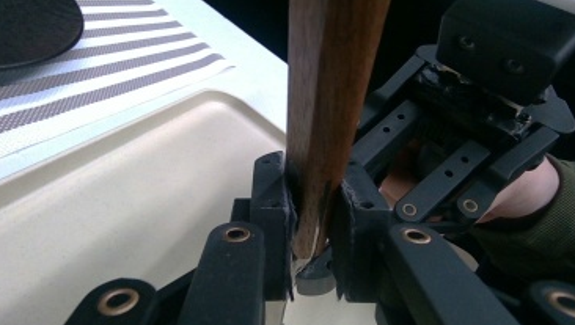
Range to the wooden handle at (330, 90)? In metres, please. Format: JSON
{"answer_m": 0.063}
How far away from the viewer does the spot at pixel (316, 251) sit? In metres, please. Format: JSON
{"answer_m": 0.108}
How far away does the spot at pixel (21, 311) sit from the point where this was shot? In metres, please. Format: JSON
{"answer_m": 0.130}
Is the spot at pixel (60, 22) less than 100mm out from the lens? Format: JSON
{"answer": false}
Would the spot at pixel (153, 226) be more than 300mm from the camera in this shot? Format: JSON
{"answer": false}
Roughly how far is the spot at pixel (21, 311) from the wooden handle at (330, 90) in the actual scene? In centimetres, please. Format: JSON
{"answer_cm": 15.0}
